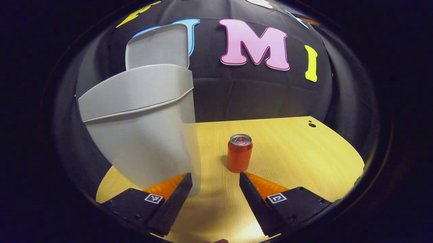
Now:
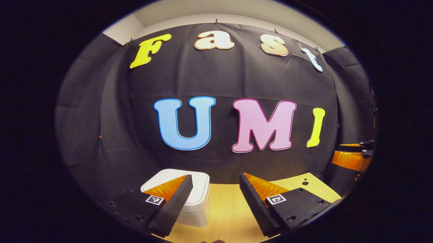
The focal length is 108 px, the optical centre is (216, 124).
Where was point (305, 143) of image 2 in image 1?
[303, 74]
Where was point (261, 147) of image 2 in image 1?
[256, 62]
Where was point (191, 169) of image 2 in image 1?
hidden
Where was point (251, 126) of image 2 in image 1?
[241, 38]
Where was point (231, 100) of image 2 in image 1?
[216, 20]
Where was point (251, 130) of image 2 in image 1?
[241, 41]
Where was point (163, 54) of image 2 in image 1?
out of view
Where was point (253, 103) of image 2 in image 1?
[240, 22]
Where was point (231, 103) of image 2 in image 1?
[217, 21]
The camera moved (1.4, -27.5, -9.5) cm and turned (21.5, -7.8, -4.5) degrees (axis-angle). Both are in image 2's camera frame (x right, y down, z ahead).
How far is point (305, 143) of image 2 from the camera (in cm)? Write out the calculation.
Match in image 1: (303, 74)
Lens distortion: too large to triangulate
Depth by eye ≈ 52.2 cm
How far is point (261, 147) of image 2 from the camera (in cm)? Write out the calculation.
Match in image 1: (256, 62)
Lens distortion: too large to triangulate
Depth by eye ≈ 54.9 cm
